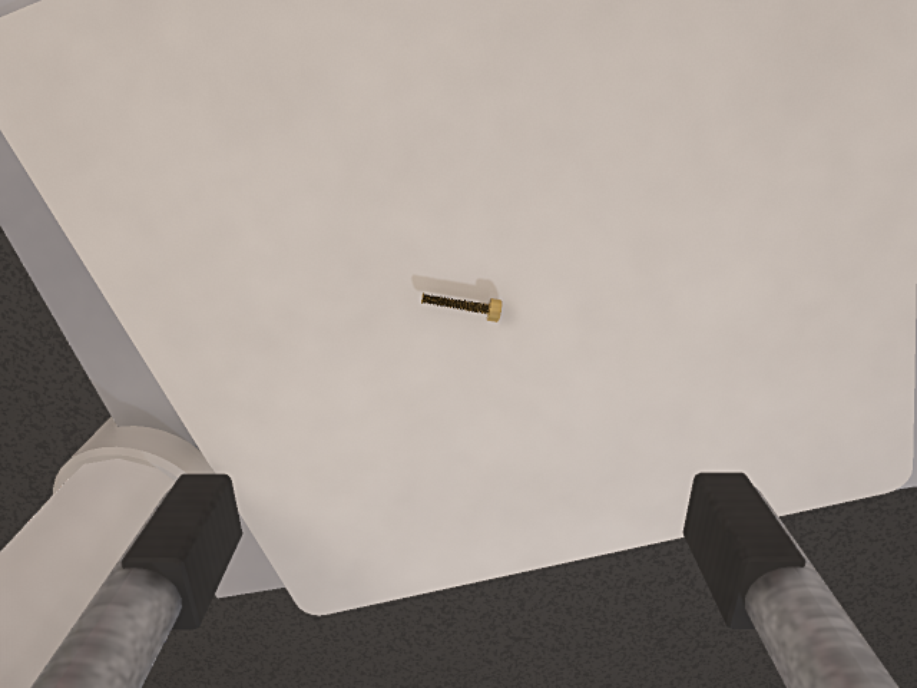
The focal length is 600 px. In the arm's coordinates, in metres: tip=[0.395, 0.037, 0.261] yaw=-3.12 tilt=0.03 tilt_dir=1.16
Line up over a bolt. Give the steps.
Bolt: pixel (477, 307)
Spot straight below the gripper: (465, 228)
Gap right in the image: about 0.006 m
Gap up in the image: about -0.038 m
Image right, in the arm's axes = (cos(yaw), sin(yaw)) = (cos(-3.12), sin(-3.12)) = (-1.000, -0.022)
Image up, in the arm's axes = (-sin(yaw), cos(yaw)) = (0.022, -1.000)
Move = gap right * image right + gap up * image up = 0.006 * (-1.000, -0.022) + (-0.038) * (0.022, -1.000) = (-0.007, 0.038) m
Goal = tip + move = (0.395, 0.037) + (-0.007, 0.038) = (0.388, 0.075) m
Distance to move = sqrt((-0.007)^2 + 0.038^2) = 0.039 m
Lined up before moving (within 0.02 m)? 0.039 >= 0.02, so no
